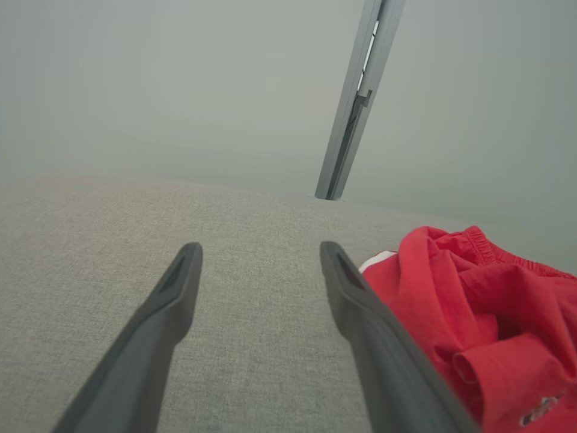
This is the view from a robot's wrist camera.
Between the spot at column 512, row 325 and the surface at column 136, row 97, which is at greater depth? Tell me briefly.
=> The surface at column 136, row 97 sits farther back.
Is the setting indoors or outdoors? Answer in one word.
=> Indoors
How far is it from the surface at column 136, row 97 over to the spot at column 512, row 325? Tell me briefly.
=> About 71.6cm apart.
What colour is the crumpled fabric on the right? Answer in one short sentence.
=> The crumpled fabric is red.
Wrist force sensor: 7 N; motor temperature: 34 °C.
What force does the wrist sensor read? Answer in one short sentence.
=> The wrist force sensor reads 7 N.
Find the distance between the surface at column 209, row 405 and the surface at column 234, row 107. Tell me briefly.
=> My estimate is 59.5cm.
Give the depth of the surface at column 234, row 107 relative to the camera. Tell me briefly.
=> The camera is 64.2cm from the surface at column 234, row 107.
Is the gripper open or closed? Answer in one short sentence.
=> The gripper is open.
